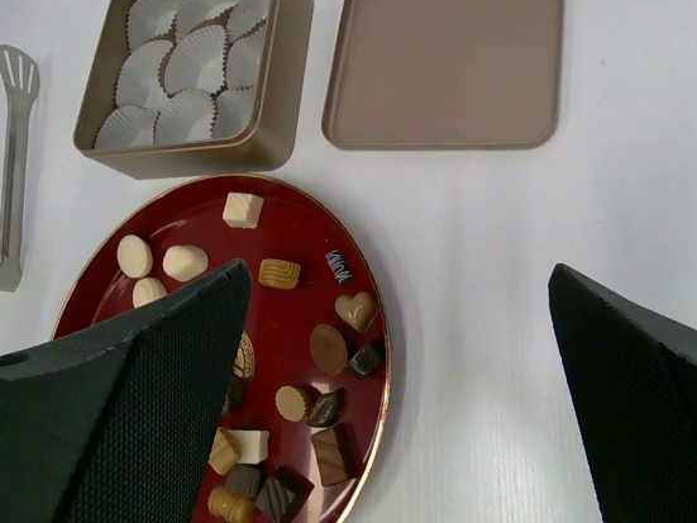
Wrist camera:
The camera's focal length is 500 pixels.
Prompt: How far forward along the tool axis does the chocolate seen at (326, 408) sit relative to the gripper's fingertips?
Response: about 0.032 m

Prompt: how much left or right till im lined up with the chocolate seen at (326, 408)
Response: left: 0.051 m

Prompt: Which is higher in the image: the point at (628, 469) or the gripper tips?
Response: the gripper tips

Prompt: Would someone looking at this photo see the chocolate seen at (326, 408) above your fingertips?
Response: no

